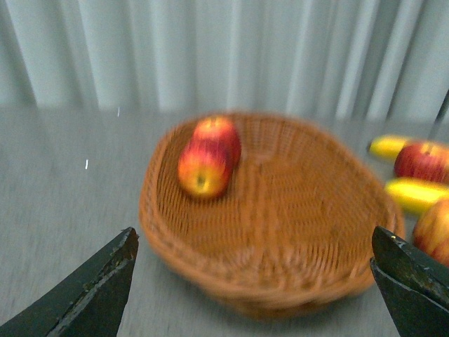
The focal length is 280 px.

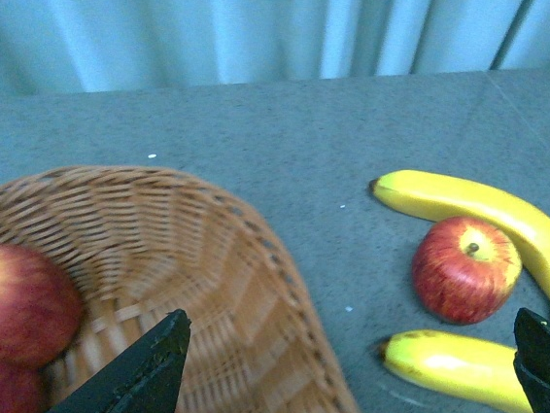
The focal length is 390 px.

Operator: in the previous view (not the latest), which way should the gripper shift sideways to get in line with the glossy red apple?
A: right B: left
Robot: A
